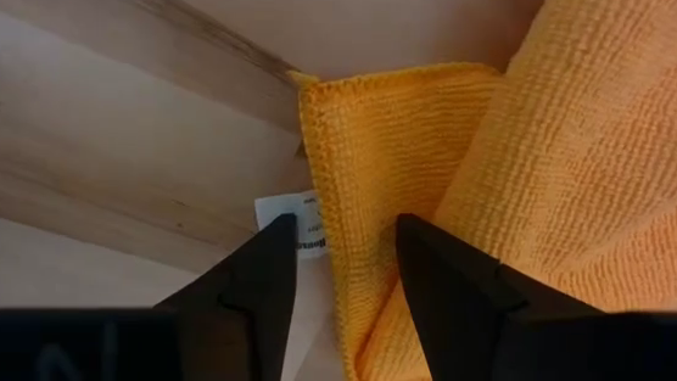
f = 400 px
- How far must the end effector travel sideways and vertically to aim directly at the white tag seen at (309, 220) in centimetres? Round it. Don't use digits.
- one centimetre left, one centimetre up
